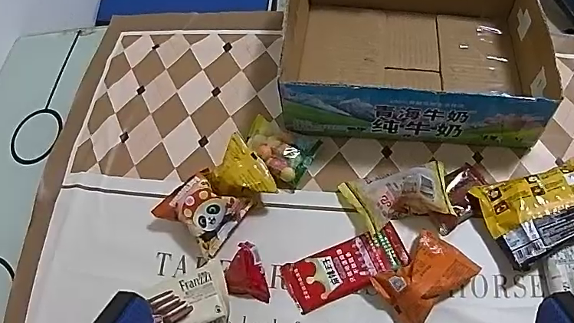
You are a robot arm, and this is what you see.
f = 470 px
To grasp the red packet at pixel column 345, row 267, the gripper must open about 5 centimeters.
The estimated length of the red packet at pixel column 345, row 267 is 13 centimeters.
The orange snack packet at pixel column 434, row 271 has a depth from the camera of 46 centimeters.
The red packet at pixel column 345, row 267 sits 49 centimeters from the camera.
